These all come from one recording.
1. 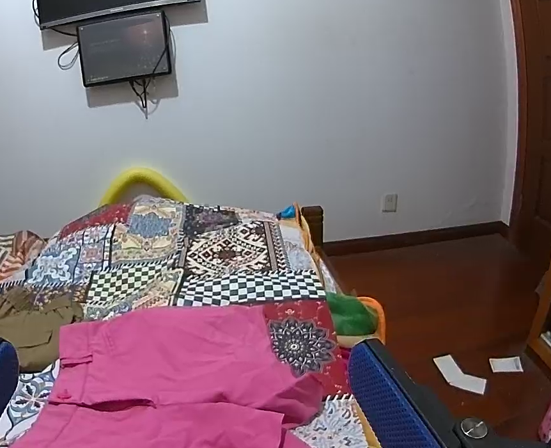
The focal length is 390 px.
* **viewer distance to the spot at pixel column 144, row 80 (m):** 1.58
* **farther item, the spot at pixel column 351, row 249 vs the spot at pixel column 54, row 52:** spot at pixel column 351, row 249
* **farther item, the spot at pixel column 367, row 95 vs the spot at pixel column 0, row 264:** spot at pixel column 367, row 95
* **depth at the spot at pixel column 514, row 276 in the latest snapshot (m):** 1.72
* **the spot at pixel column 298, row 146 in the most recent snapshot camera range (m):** 1.82
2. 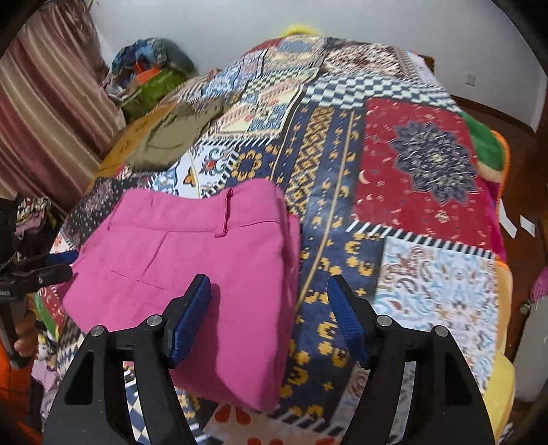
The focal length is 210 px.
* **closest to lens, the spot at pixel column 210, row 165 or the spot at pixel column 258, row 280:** spot at pixel column 258, row 280
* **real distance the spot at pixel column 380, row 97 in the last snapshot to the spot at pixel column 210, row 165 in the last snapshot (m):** 0.26
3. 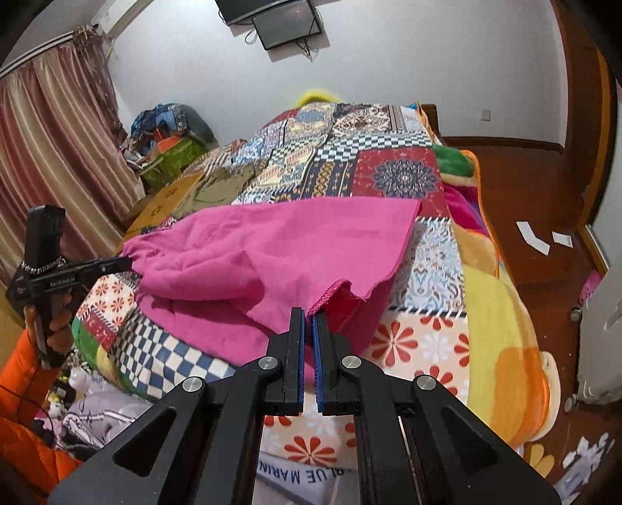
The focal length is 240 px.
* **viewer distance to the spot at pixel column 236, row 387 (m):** 0.06
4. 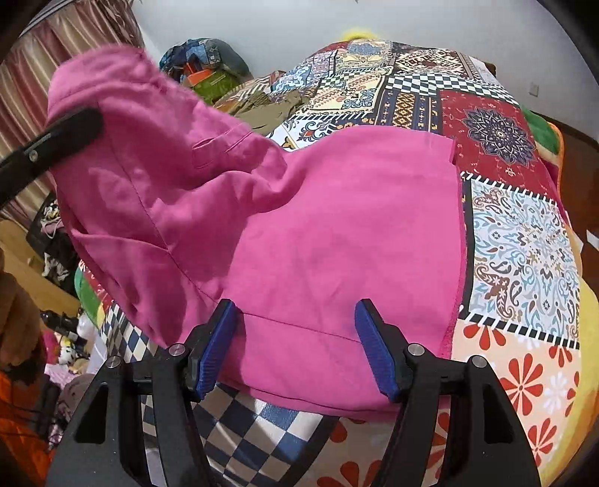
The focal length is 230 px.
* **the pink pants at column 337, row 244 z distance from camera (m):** 0.13
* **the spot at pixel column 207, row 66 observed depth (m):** 1.22
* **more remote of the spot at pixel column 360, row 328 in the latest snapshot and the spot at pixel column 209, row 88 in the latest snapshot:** spot at pixel column 209, row 88 in the latest snapshot
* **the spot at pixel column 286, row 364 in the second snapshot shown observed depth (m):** 0.11
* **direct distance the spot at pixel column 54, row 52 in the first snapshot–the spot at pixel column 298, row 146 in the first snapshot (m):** 1.20
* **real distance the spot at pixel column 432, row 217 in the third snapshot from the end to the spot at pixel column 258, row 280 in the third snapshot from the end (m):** 0.16
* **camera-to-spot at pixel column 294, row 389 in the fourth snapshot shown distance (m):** 0.09
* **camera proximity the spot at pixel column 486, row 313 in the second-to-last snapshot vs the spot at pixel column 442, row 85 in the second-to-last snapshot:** spot at pixel column 486, row 313 in the second-to-last snapshot
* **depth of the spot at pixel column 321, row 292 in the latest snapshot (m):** 0.12
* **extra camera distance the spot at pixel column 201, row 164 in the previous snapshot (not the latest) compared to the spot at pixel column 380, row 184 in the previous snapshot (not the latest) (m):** 0.79
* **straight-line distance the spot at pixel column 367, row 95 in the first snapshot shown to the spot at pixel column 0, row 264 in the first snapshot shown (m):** 1.69
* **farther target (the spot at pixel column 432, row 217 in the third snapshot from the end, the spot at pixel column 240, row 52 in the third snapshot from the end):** spot at pixel column 240, row 52 in the third snapshot from the end
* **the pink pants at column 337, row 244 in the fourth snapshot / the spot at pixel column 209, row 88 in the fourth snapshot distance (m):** 1.73
